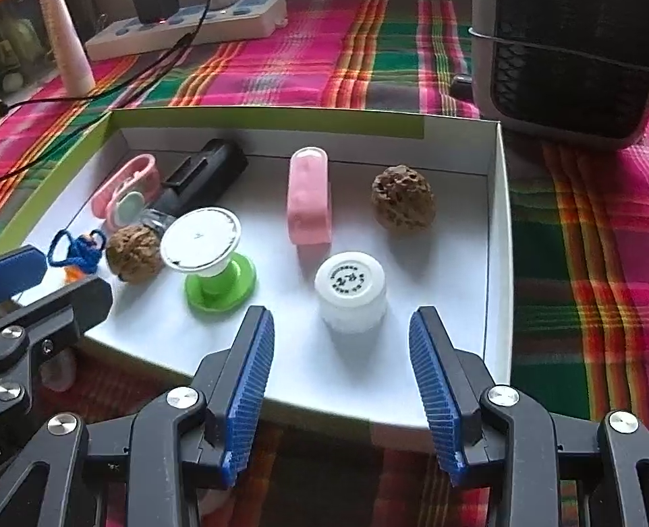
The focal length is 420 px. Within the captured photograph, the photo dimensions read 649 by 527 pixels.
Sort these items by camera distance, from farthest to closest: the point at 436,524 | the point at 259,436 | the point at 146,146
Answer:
the point at 146,146, the point at 259,436, the point at 436,524

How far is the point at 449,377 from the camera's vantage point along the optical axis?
87 millimetres

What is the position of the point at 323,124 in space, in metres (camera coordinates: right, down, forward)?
(-0.001, -0.071, 0.206)

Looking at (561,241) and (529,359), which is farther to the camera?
(561,241)

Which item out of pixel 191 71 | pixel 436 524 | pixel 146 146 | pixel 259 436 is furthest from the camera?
pixel 191 71

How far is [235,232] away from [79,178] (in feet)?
0.458

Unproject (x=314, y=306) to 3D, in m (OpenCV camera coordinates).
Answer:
(-0.004, 0.018, 0.172)

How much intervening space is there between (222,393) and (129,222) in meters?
0.163

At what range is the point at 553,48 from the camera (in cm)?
16.7

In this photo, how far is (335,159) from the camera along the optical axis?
8.70 inches

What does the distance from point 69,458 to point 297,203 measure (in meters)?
0.138

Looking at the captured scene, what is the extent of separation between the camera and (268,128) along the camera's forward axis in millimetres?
216

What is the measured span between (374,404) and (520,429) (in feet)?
0.257

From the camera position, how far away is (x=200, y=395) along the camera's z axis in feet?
0.272

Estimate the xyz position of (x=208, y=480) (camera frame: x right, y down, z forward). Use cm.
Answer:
(-2.2, 4.3, 7.1)

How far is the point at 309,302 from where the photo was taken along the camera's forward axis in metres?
0.174

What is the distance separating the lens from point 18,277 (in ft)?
0.482

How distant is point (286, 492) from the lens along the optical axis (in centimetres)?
12.8

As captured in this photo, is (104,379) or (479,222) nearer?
(104,379)

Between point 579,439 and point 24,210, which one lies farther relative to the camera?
point 24,210

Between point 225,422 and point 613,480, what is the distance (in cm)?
7.5

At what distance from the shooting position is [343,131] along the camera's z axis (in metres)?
0.207

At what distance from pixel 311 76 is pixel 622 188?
9.26 inches
